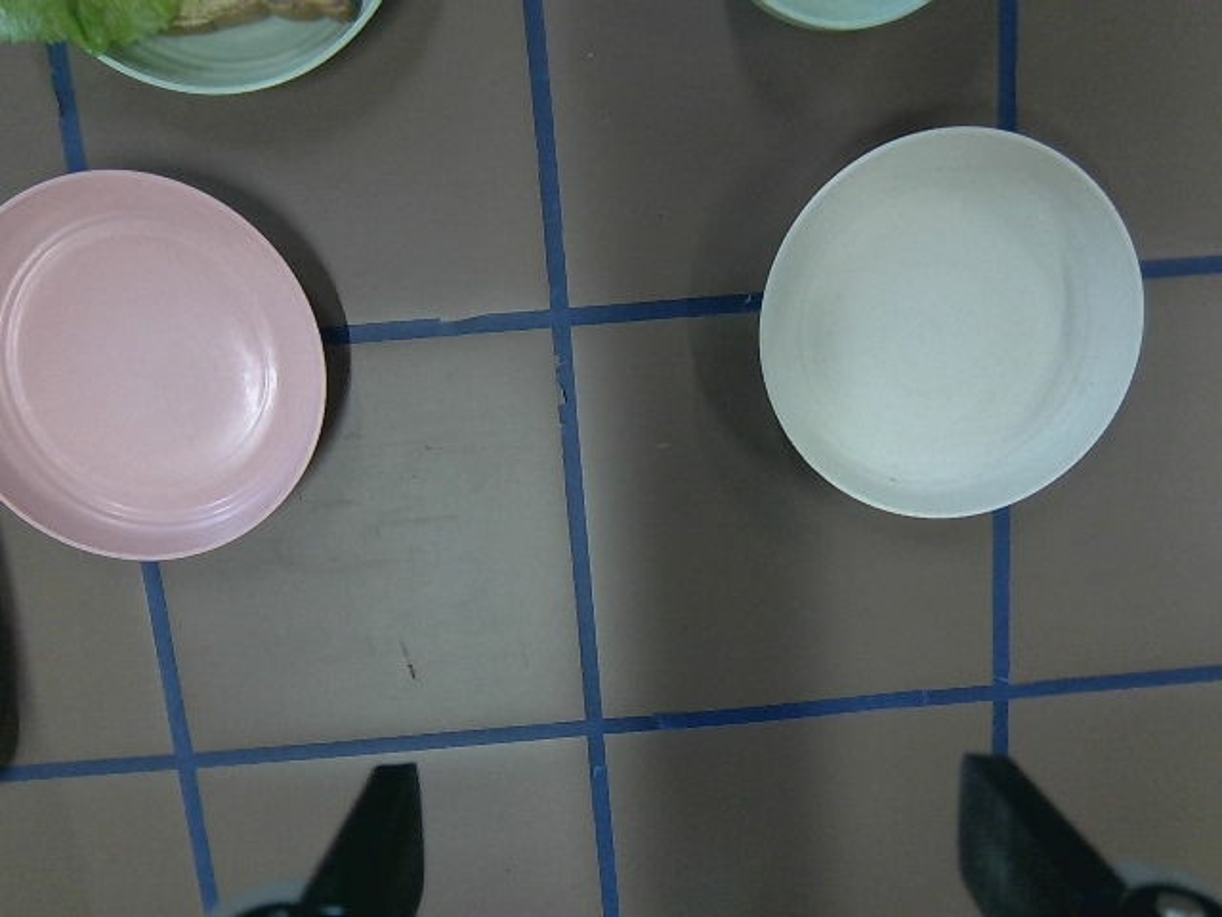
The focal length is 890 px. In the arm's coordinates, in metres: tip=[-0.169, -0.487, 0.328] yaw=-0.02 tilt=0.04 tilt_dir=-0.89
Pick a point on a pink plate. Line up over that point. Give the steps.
Pink plate: pixel (163, 386)
Spot straight below the gripper: (625, 477)
Offset right in the picture ≈ -0.248 m
Offset up in the picture ≈ 0.057 m
Picture right, in the arm's axes = (cos(yaw), sin(yaw)) = (cos(-0.02), sin(-0.02)) = (1.000, -0.020)
Picture up, in the arm's axes = (-sin(yaw), cos(yaw)) = (0.020, 1.000)
Move = offset right × picture right + offset up × picture up = -0.248 × (1.000, -0.020) + 0.057 × (0.020, 1.000) = (-0.247, 0.062) m
Goal = tip + move = (-0.169, -0.487) + (-0.247, 0.062) = (-0.416, -0.425) m
Length of the move = √((-0.247)² + 0.062²) = 0.255 m
Already lined up (within 0.02 m)? 0.255 ≥ 0.02, so no
